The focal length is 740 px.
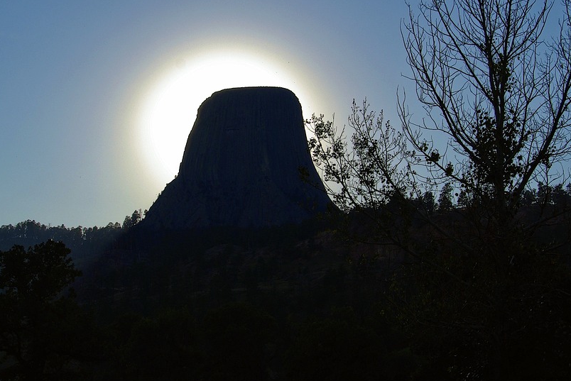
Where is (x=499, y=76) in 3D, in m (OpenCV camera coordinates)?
(4.22, -2.26, 14.72)

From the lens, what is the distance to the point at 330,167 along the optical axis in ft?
50.2

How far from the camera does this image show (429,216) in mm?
15387

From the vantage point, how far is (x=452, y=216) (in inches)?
624

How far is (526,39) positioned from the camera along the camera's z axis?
15.0 meters

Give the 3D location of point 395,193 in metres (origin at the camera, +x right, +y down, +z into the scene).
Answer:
(2.22, 0.05, 15.08)

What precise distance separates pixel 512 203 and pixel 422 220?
174cm

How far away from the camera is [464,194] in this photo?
14725 mm

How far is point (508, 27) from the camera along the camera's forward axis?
49.0 ft

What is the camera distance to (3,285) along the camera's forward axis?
3481cm

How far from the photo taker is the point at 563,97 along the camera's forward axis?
14.8 m

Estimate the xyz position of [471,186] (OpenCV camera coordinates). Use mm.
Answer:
(3595, -79, 14566)

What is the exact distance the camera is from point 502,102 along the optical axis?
48.3 feet
